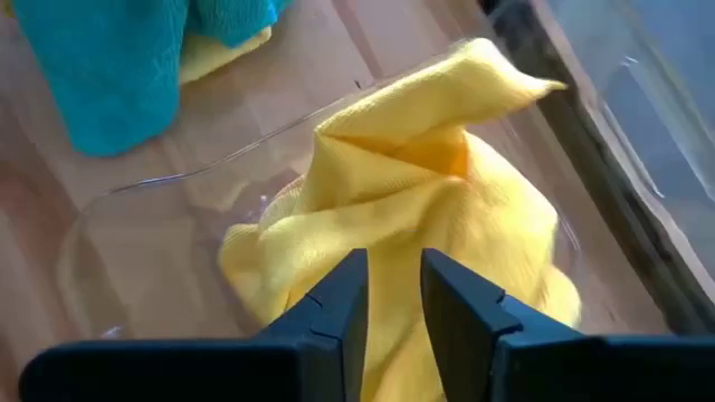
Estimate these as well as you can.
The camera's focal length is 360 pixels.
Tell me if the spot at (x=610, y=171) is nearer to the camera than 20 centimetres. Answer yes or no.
no
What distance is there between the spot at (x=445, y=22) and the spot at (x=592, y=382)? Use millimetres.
The distance is about 272 millimetres.
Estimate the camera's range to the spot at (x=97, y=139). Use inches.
It's roughly 9.3 inches from the lens.
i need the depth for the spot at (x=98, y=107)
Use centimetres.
Estimated at 22.7 centimetres.
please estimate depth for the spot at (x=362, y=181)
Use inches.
7.2 inches, roughly.
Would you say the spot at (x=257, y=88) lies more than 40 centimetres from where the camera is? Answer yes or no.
no
